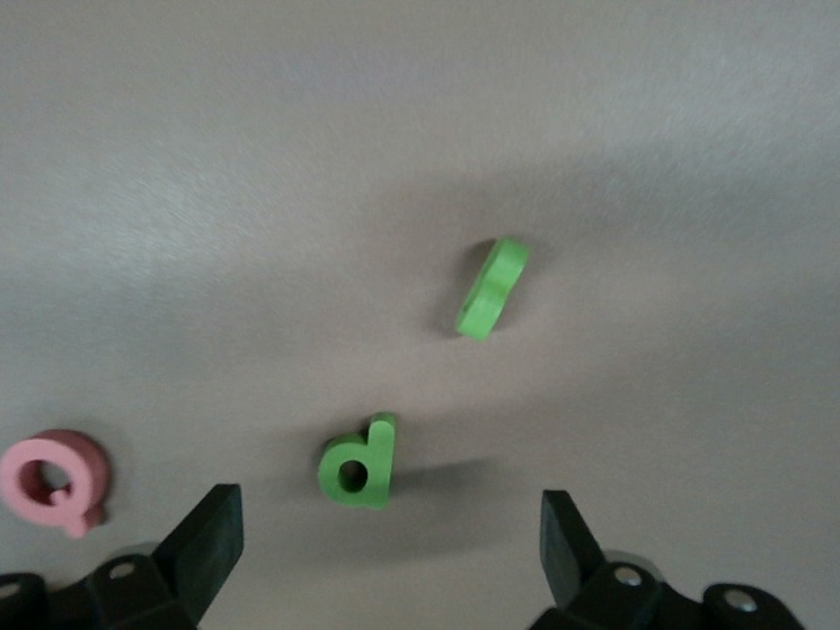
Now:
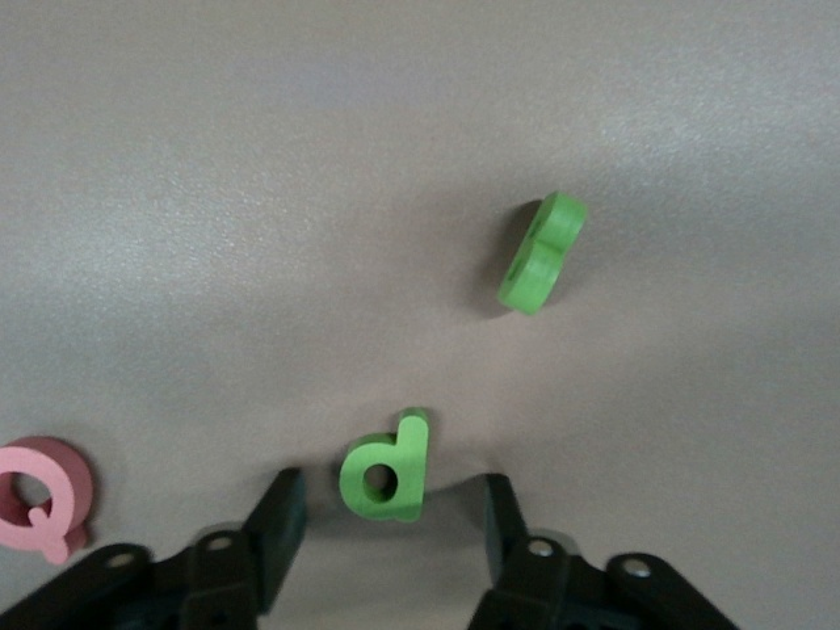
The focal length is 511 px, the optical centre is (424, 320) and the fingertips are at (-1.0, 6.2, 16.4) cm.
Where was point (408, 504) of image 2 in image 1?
[377, 495]
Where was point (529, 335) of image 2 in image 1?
[482, 353]
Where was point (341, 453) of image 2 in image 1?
[321, 449]
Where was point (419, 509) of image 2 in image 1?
[386, 499]
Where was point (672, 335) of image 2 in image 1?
[607, 356]
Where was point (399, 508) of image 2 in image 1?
[369, 498]
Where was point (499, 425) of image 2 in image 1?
[457, 429]
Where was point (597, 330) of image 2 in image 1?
[541, 350]
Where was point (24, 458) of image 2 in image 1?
[47, 448]
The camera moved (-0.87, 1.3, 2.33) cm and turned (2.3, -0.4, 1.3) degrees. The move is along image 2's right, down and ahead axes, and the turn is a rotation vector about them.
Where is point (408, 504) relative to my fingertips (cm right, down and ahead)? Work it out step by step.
Same point in image 1: (377, 495)
Lens distortion: small
With the camera's turn undone = (377, 495) rotated by (-2.3, 0.4, -1.3) degrees = (384, 519)
Disparity in x = 384 - 408 = -24 px
Pixels from centre = 384 - 424 = -40 px
Depth = (focal length * move right - pixels from centre * move ahead) / disparity = (511 * (-0.87) - (-40) * 2.33) / (-24) = (-444.57 - (-93.2)) / (-24) = -351.37 / (-24) = 14.6 cm
Right of the camera = (x - centre x) * depth / focal length = (408 - 424) * 14.6 / 511 = -0.5 cm
Down from the camera = (y - centre y) * depth / focal length = (504 - 320) * 14.6 / 511 = 5.3 cm
From the fingertips = (right, down, depth) - fingertips = (-0.5, 5.3, 14.6) - (-1.0, 6.2, 16.4) = (0.5, -0.9, -1.8) cm
Between the fingers? maybe
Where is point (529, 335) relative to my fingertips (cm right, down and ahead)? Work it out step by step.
Same point in image 1: (482, 353)
Lens distortion: small
With the camera's turn undone = (482, 353) rotated by (-2.3, 0.4, -1.3) degrees = (487, 372)
Disparity in x = 487 - 529 = -42 px
Pixels from centre = 487 - 424 = 63 px
Depth = (focal length * move right - pixels from centre * move ahead) / disparity = (511 * (-0.87) - 63 * 2.33) / (-42) = (-444.57 - 146.79) / (-42) = -591.36 / (-42) = 14.1 cm
Right of the camera = (x - centre x) * depth / focal length = (529 - 424) * 14.1 / 511 = 2.9 cm
Down from the camera = (y - centre y) * depth / focal length = (335 - 320) * 14.1 / 511 = 0.4 cm
From the fingertips = (right, down, depth) - fingertips = (2.9, 0.4, 14.1) - (-1.0, 6.2, 16.4) = (3.9, -5.8, -2.3) cm
Between the fingers? no
